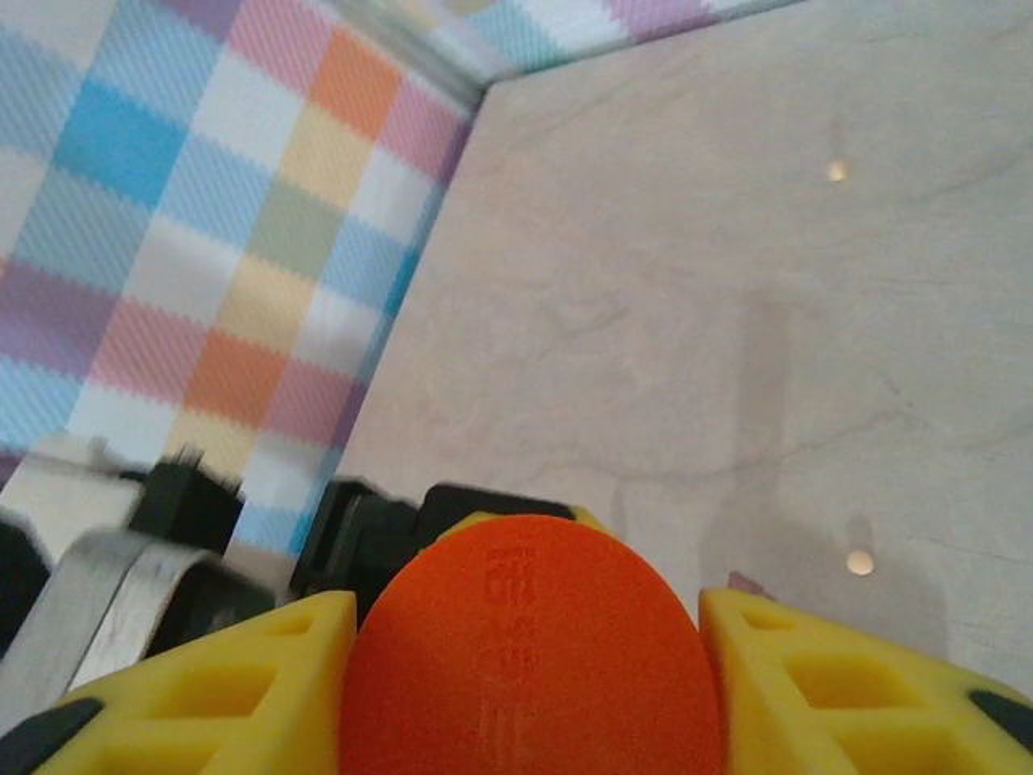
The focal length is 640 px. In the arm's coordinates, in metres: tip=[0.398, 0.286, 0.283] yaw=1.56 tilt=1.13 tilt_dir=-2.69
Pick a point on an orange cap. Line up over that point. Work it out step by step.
Orange cap: pixel (528, 646)
Spot straight below the gripper: (519, 628)
Error right in the picture ≈ 0.011 m
Error up in the picture ≈ -0.004 m
Picture right, in the arm's axes = (cos(yaw), sin(yaw)) = (cos(1.56), sin(1.56)) = (0.011, 1.000)
Picture up, in the arm's axes = (-sin(yaw), cos(yaw)) = (-1.000, 0.011)
Move = error right × picture right + error up × picture up = 0.011 × (0.011, 1.000) + (-0.004) × (-1.000, 0.011) = (0.004, 0.011) m
Target = tip + move = (0.398, 0.286) + (0.004, 0.011) = (0.402, 0.297) m
Distance to move = √(0.004² + 0.011²) = 0.012 m
Lined up before moving (within 0.02 m)? 0.012 < 0.02, so yes
